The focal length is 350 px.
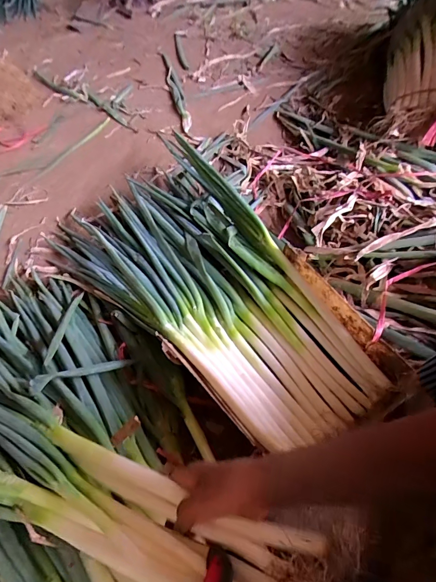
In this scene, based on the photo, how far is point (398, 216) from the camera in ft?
2.672

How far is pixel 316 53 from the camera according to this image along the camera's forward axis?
1550 millimetres

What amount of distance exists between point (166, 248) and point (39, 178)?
2.200 ft

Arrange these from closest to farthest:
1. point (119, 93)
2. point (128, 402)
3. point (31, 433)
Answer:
point (31, 433) < point (128, 402) < point (119, 93)

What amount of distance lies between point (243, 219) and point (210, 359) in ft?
1.113

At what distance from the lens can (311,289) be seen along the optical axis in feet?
2.326

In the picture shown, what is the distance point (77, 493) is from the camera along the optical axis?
415 millimetres

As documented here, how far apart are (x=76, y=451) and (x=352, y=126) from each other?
1085mm

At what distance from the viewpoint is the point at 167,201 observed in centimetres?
94.5

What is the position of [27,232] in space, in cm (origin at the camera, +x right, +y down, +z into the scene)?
(-56.6, -17.2, 104.5)

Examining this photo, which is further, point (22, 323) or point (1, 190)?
point (1, 190)

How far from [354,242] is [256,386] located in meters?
0.402

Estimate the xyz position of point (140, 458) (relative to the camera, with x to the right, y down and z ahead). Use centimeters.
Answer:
(-12.7, 27.6, 57.9)

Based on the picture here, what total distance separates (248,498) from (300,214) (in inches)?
30.58

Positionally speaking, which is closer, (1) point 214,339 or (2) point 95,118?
(1) point 214,339

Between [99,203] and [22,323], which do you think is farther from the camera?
[99,203]

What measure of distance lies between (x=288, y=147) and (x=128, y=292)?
75.5 centimetres

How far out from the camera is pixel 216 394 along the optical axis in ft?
2.045

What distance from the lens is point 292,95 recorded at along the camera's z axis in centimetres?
137.9

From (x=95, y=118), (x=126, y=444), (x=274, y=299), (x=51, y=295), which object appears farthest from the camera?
(x=95, y=118)

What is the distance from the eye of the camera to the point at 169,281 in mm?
810

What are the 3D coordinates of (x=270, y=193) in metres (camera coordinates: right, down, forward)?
(0.154, -0.286, 1.033)

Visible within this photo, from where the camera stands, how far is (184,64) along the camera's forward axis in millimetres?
1781
